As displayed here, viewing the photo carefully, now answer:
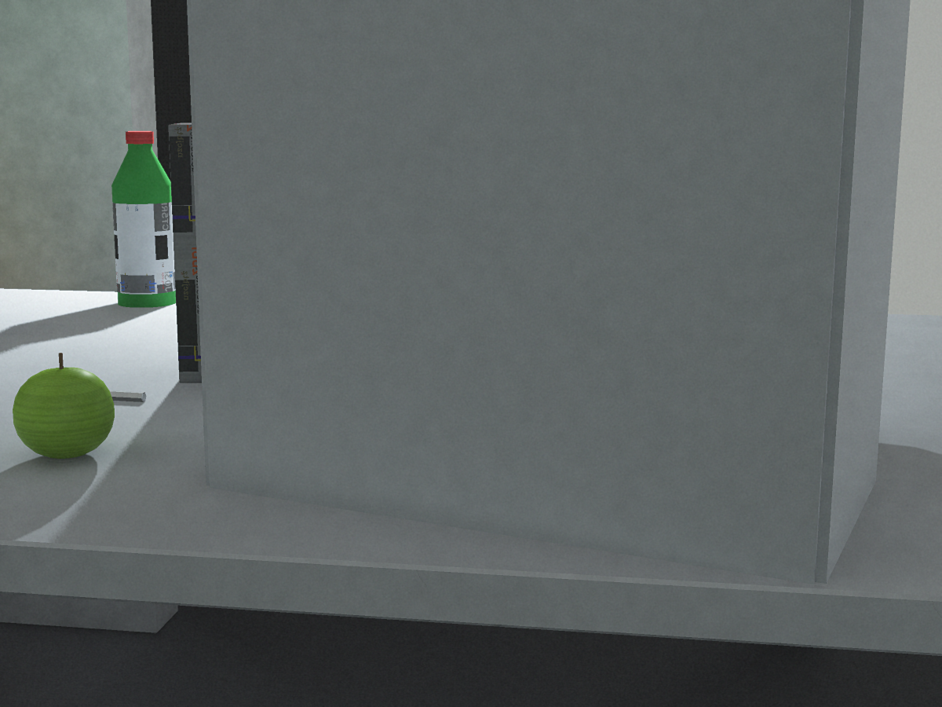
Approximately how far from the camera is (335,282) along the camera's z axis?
0.681 meters

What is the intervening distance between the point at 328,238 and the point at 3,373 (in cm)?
49.4

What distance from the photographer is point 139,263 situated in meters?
1.374

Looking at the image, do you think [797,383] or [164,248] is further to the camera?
[164,248]

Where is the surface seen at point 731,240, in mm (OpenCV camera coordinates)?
(122, -53, 586)

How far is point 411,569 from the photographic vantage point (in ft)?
2.037

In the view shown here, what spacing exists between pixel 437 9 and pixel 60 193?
1.992 meters

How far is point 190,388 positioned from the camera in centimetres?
99.9

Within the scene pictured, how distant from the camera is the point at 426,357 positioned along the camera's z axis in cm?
66.6

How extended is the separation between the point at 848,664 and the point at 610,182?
6.963 feet

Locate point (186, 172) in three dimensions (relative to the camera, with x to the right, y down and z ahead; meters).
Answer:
(-0.224, -0.143, 0.984)

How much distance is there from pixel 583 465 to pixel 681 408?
0.061 m

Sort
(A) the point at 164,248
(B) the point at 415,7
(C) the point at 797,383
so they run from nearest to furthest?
(C) the point at 797,383 → (B) the point at 415,7 → (A) the point at 164,248

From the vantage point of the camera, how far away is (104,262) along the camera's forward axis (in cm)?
246.5

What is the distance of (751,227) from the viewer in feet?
1.906

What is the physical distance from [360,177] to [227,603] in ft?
0.763

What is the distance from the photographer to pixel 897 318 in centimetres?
133.8

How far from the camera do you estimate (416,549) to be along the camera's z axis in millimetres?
643

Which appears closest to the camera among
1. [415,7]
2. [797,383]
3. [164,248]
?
[797,383]

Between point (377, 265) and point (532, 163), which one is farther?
point (377, 265)

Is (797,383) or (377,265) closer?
(797,383)

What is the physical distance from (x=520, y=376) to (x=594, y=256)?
75mm

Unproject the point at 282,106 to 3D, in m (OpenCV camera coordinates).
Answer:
(-0.102, -0.134, 0.675)
